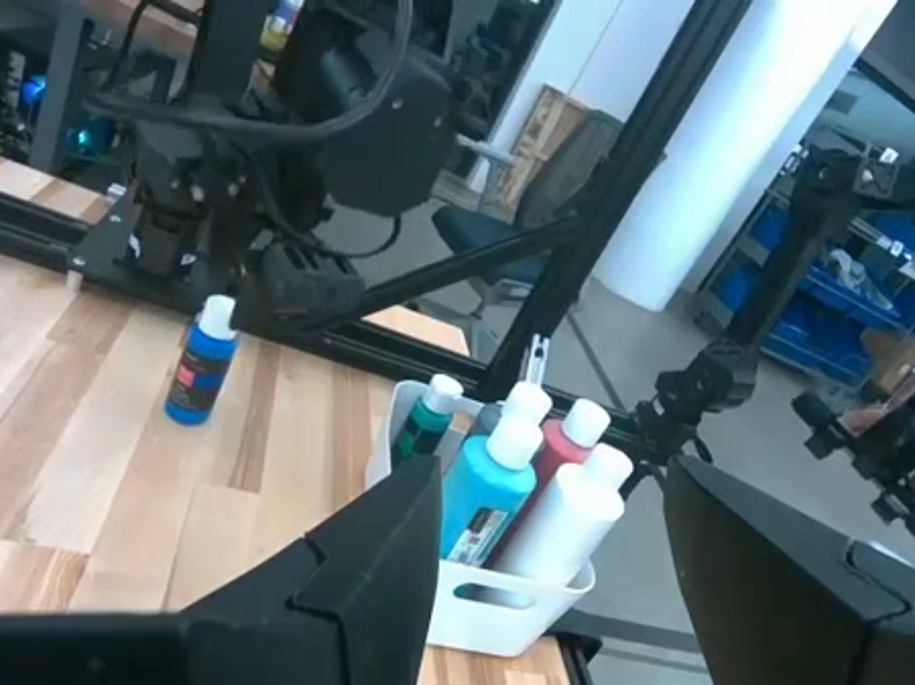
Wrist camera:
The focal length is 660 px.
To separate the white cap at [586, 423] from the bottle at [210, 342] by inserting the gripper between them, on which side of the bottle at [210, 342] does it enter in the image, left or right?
right
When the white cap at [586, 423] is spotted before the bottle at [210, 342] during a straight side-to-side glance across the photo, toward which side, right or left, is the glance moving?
left
